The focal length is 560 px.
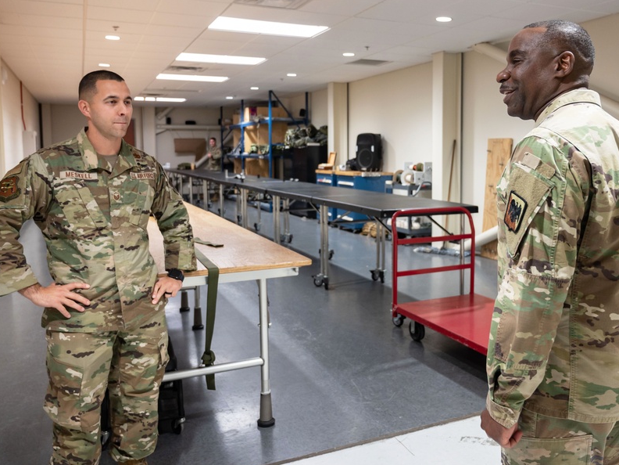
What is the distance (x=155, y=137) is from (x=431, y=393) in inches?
615

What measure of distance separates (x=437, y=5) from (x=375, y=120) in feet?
15.8

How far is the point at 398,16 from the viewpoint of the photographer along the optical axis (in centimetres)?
552

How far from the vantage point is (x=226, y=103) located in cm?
1550

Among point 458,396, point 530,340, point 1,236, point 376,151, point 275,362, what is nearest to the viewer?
point 530,340

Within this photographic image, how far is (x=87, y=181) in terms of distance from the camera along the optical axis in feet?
6.43

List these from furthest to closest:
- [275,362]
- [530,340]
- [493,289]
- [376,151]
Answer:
[376,151], [493,289], [275,362], [530,340]

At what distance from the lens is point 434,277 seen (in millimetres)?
5991

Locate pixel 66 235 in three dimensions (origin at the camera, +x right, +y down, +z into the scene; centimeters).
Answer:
(-83, 1, 193)

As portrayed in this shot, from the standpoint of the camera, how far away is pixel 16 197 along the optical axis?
1866 millimetres

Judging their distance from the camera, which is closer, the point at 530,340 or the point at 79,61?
the point at 530,340

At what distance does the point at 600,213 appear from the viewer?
110cm

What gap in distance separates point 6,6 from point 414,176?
530 cm

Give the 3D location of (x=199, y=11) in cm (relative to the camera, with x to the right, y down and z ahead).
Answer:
(-104, -210, 532)

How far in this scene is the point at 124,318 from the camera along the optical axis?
1987 mm

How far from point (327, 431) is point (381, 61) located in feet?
21.8

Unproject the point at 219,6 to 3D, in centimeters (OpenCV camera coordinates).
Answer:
(-83, -207, 514)

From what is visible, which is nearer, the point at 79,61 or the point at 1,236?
the point at 1,236

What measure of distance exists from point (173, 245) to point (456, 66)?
6243 millimetres

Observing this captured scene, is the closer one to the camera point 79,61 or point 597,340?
point 597,340

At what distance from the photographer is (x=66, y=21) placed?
18.8 feet

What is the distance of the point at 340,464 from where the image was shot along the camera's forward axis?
2.39m

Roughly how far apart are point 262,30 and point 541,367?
576cm
